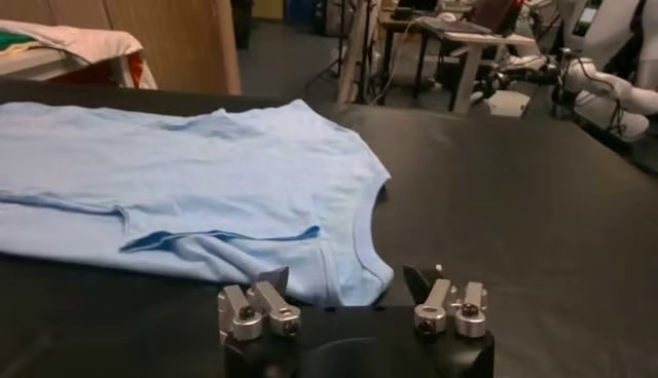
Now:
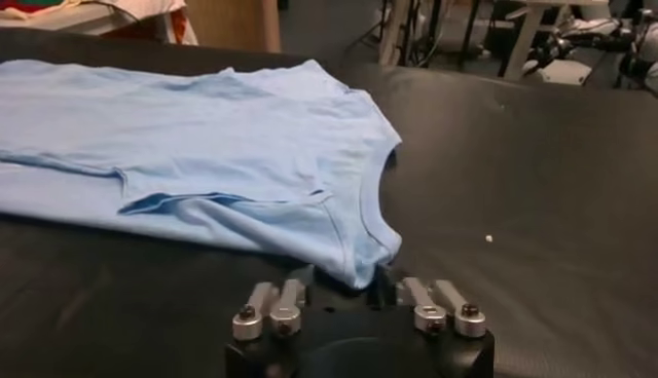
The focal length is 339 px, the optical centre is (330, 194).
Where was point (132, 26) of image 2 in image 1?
[84, 69]
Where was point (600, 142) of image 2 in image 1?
[536, 168]
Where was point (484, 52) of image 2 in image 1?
[436, 85]
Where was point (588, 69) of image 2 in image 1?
[527, 98]
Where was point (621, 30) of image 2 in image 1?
[548, 65]
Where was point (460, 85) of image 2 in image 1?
[409, 120]
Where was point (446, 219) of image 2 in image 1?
[401, 250]
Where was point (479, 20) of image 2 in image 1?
[429, 56]
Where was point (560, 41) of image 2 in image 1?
[500, 75]
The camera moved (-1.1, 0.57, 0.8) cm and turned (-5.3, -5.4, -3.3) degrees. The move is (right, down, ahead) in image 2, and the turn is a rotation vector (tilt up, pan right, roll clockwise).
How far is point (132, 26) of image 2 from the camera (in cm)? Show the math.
Same point in image 1: (84, 69)
Lens distortion: small
With the camera's turn undone = (84, 69) rotated by (5.3, 5.4, 3.3) degrees = (129, 28)
Shift in x = 129 − 132 = -3 px, too small to triangulate
Estimated depth ≈ 106.1 cm
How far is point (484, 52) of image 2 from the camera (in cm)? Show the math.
Same point in image 1: (436, 85)
Lens distortion: small
With the camera's turn undone = (436, 85) rotated by (5.3, 5.4, 3.3) degrees = (484, 52)
Shift in x = 484 − 484 = 0 px, too small to triangulate
Estimated depth ≈ 337.5 cm
